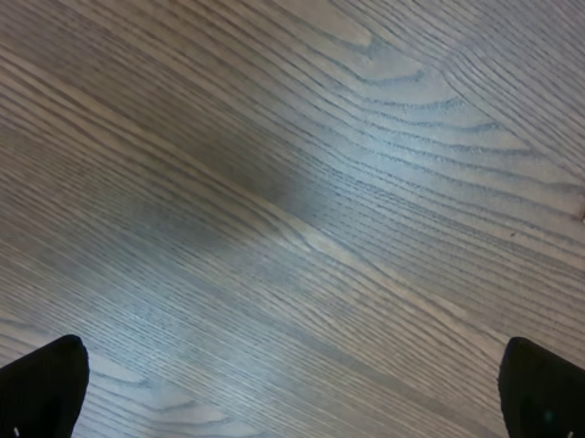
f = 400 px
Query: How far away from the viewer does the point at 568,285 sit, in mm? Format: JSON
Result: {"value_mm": 294}
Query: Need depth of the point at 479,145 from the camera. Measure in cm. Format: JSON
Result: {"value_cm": 26.4}
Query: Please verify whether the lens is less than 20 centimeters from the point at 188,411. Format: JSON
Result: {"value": false}
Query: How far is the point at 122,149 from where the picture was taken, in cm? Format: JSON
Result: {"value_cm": 24.8}
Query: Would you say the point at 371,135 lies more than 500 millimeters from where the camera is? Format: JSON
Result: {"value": false}
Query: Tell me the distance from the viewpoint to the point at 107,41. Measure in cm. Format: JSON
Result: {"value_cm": 23.3}
